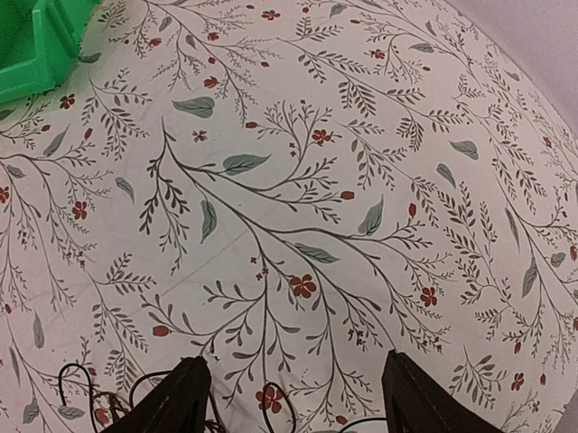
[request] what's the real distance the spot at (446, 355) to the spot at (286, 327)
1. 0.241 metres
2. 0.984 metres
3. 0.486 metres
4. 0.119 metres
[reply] 4. 0.119 metres
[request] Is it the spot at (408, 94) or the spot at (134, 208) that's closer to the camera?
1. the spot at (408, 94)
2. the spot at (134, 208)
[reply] 2. the spot at (134, 208)
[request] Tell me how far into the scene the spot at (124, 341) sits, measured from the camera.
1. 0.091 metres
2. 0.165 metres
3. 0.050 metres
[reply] 2. 0.165 metres
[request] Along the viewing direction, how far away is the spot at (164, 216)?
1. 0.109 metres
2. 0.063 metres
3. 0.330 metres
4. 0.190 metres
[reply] 4. 0.190 metres
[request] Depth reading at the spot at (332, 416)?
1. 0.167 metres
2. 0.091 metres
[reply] 1. 0.167 metres
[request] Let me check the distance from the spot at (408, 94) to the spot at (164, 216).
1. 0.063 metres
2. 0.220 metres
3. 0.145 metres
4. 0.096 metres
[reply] 2. 0.220 metres
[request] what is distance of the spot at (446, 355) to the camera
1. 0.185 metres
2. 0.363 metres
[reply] 1. 0.185 metres
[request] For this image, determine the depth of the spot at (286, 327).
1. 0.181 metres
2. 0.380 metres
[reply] 1. 0.181 metres
